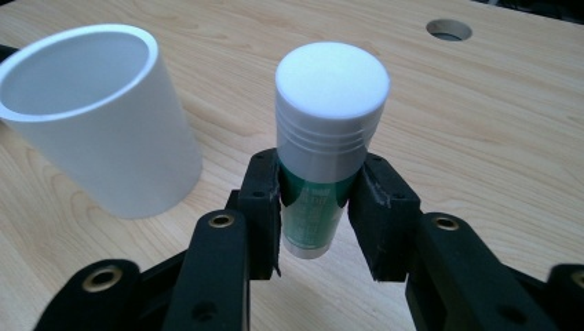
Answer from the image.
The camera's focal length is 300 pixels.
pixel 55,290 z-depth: 7 inches
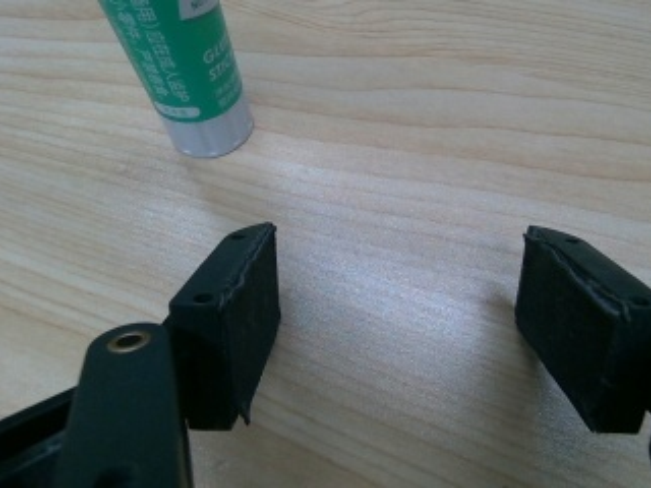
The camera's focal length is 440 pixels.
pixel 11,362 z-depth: 4 inches
